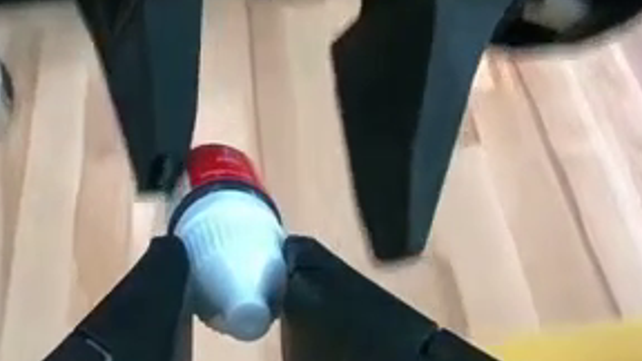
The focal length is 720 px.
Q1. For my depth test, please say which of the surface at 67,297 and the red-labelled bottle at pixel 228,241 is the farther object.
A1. the surface at 67,297

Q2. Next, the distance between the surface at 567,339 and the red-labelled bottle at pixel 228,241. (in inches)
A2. 14 inches

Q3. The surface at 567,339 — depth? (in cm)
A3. 43 centimetres

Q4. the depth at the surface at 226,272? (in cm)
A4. 10 centimetres

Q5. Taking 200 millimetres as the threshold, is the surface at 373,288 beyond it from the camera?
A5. no

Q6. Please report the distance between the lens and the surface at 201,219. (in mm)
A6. 105 millimetres

